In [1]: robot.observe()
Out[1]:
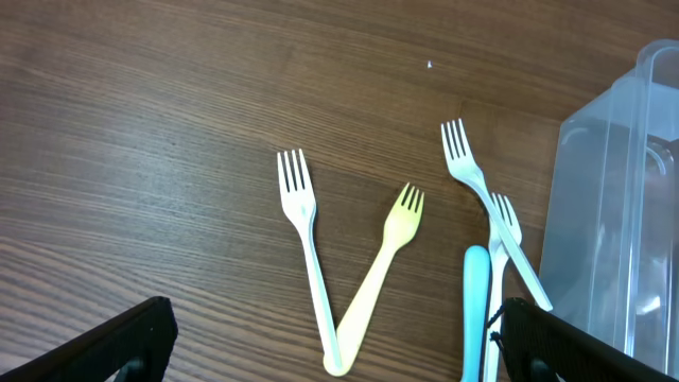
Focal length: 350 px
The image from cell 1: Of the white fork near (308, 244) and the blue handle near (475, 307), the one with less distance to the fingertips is the white fork.
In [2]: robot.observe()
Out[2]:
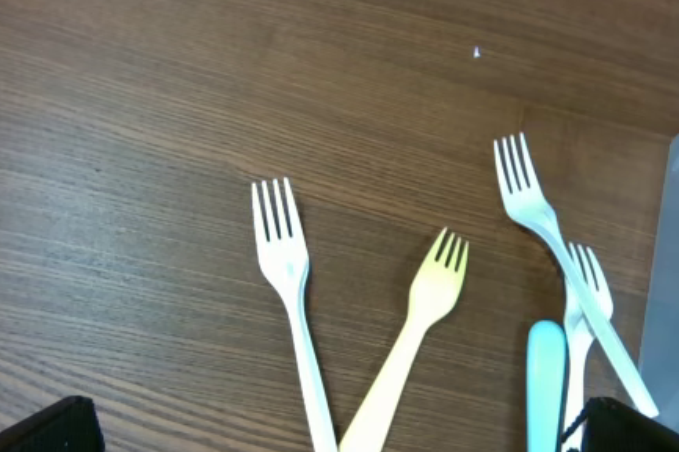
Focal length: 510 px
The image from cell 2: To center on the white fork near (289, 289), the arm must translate left.
